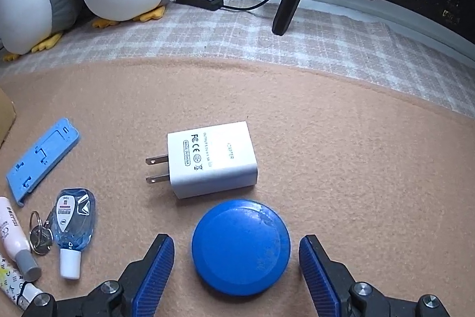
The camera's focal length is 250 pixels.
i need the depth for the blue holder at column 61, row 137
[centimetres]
16.1
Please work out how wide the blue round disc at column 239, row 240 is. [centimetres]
4.8
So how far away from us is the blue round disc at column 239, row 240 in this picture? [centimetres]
11.7
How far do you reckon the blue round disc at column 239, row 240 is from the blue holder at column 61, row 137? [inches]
6.3
